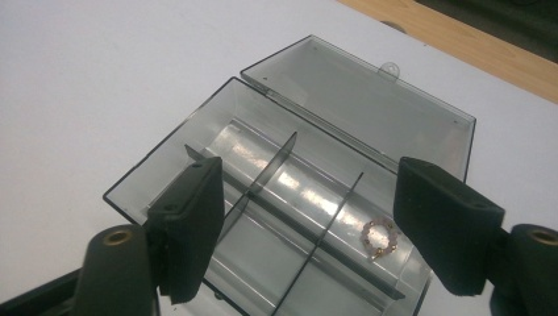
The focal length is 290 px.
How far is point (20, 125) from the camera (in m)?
0.241
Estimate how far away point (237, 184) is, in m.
0.222
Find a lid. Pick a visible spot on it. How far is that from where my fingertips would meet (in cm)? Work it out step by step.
Where the fingertips would meet: pixel (301, 174), depth ≈ 11.2 cm
Lid: pixel (386, 117), depth ≈ 26.0 cm
Forward = object depth - fingertip depth = 26.0 - 11.2 = 14.8 cm
Right of the fingertips ≈ 8.9 cm
Down from the fingertips ≈ -4.3 cm
Distance = √(forward² + right² + down²) = √(14.8² + 8.9² + (-4.3)²) = 17.8 cm
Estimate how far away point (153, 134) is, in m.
0.243
